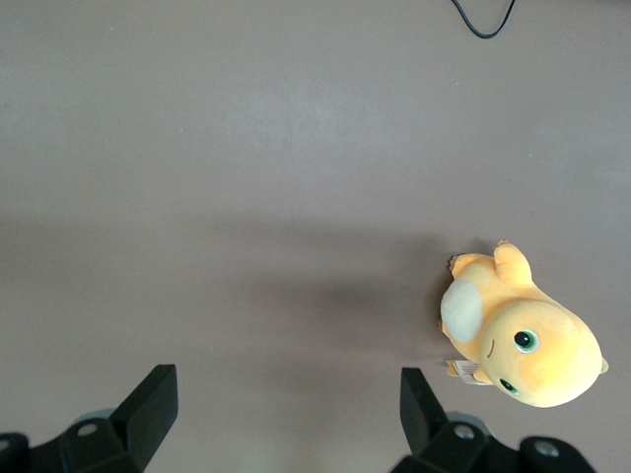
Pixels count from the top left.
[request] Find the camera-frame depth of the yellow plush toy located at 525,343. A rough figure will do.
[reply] 0.44 m
